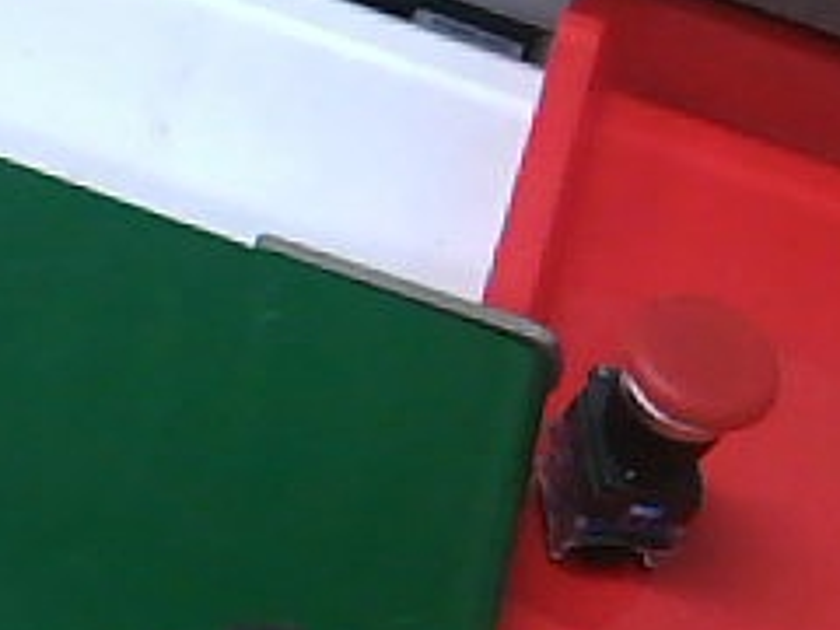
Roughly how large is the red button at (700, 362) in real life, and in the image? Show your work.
True span ≈ 3.6 cm
Endpoints: (668, 298), (734, 430)
Span in the image = sqrt((734 - 668)^2 + (430 - 298)^2) = 148 px
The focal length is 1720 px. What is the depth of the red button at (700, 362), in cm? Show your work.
Distance = focal length * true span / span in the image = 1720 * 3.6 / 148 = 41.8 cm
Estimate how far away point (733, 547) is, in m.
0.475
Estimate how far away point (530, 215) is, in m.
0.497
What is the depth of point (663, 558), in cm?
46.6
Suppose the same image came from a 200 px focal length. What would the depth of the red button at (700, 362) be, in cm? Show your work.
Distance = focal length * true span / span in the image = 200 * 3.6 / 148 = 4.9 cm
